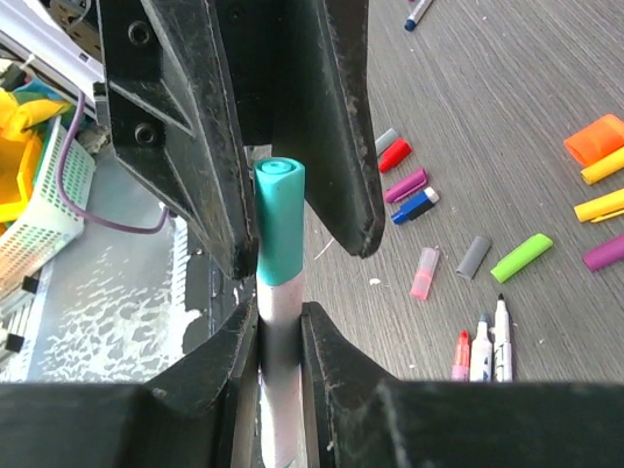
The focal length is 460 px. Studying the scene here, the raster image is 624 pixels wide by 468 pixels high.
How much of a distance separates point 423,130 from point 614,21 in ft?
0.52

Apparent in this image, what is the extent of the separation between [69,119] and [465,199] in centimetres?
76.7

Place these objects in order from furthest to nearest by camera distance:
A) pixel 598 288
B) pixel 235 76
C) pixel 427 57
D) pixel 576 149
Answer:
pixel 427 57, pixel 576 149, pixel 598 288, pixel 235 76

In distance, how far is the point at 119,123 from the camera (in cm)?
14.5

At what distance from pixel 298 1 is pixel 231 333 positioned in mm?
95

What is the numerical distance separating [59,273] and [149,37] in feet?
2.46

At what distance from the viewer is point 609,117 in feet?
1.04

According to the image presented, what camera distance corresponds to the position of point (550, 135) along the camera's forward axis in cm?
35.1

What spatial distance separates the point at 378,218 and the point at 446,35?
1.388ft

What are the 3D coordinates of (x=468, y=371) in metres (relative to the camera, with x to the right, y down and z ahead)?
(0.102, 0.090, 0.299)

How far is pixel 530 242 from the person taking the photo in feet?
1.02

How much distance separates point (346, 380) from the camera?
0.08 meters

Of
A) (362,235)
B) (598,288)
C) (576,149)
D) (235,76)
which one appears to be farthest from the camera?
(576,149)

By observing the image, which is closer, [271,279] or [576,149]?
[271,279]

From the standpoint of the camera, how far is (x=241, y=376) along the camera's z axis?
0.08 m

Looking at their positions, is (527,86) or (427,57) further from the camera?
(427,57)

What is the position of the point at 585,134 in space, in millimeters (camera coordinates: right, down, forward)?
(185, -67, 321)

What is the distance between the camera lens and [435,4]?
500mm

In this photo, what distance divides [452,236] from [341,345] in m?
0.28

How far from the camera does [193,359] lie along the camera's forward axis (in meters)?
0.09

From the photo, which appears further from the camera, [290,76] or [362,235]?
[290,76]

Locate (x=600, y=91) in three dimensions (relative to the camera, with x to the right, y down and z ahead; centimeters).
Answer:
(20.8, -10.3, 34.4)

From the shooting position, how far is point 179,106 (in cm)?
12.4
